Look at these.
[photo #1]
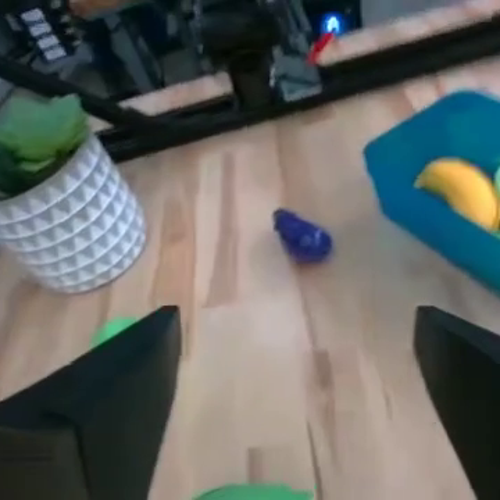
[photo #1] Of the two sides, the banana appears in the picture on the right.
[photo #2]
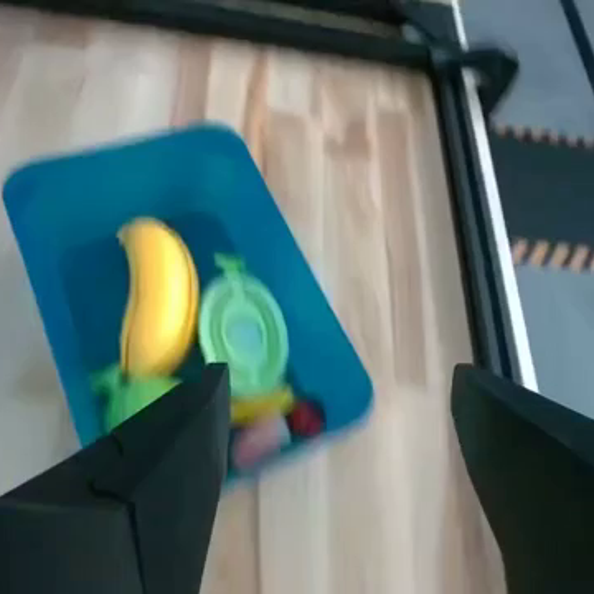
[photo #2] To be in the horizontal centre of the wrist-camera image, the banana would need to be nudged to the right.
